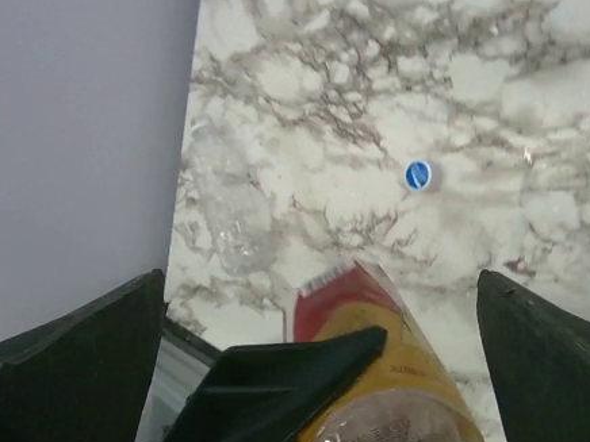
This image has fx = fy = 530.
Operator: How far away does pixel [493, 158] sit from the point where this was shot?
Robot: 43 cm from the camera.
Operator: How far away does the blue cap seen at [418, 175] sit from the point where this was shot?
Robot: 47 cm from the camera.
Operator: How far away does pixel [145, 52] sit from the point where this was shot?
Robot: 76 cm from the camera.
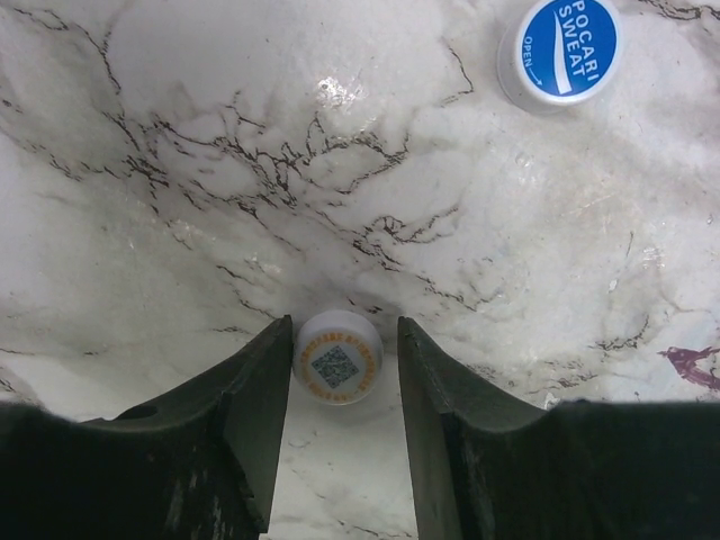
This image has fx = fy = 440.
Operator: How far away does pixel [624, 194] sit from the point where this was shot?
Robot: 14 cm from the camera.
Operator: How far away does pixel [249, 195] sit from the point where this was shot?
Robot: 14 cm from the camera.
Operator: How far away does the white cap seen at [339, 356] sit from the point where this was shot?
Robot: 14 cm from the camera.
